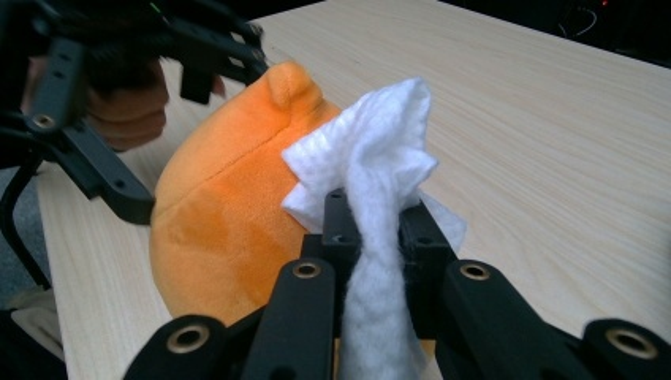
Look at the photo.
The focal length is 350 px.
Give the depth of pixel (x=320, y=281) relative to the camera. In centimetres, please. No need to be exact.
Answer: Roughly 7 centimetres.
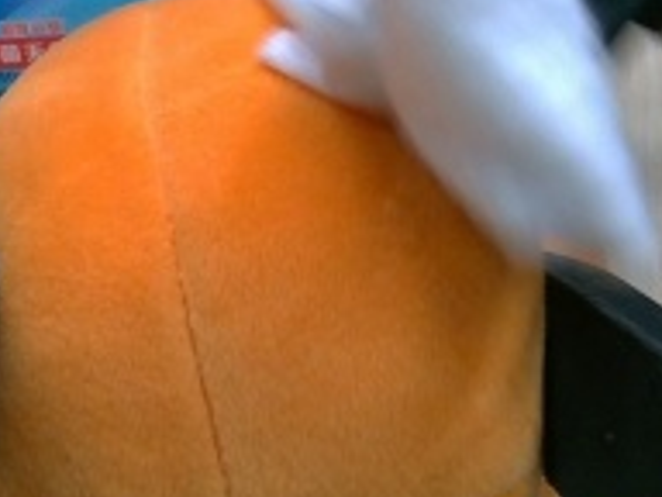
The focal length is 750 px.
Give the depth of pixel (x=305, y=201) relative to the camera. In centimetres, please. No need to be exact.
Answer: Roughly 8 centimetres.
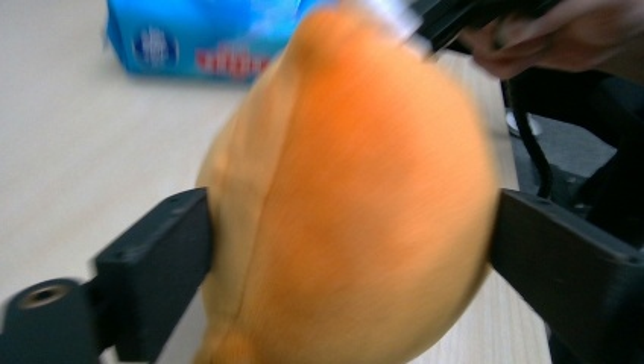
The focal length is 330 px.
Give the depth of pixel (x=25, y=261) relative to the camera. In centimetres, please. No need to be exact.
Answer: Roughly 16 centimetres.
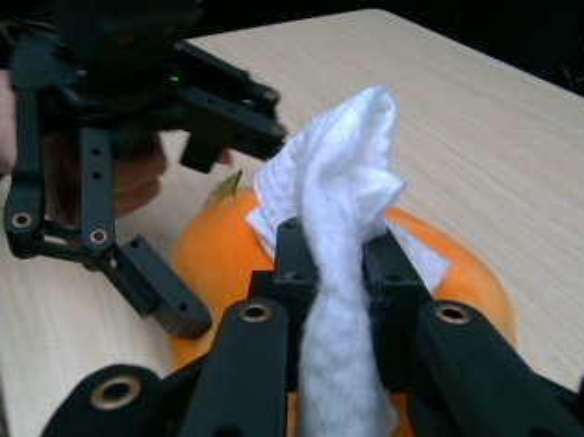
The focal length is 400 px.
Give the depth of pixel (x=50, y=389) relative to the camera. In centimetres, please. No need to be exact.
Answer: Roughly 20 centimetres.
